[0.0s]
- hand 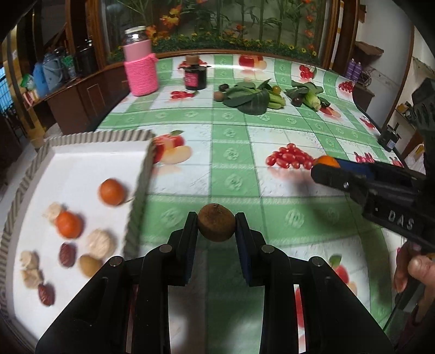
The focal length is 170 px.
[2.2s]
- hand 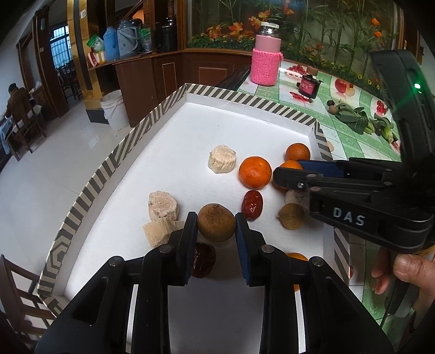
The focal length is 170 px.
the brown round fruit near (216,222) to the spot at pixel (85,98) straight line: 2282 millimeters
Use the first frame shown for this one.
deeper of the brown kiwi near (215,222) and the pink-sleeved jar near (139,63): the pink-sleeved jar
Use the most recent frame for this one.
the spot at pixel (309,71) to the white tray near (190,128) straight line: 377 millimeters
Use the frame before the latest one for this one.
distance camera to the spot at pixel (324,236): 153 millimeters
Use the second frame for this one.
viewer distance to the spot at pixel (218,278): 112 millimeters
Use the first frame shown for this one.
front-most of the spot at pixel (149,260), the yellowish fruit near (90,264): the spot at pixel (149,260)
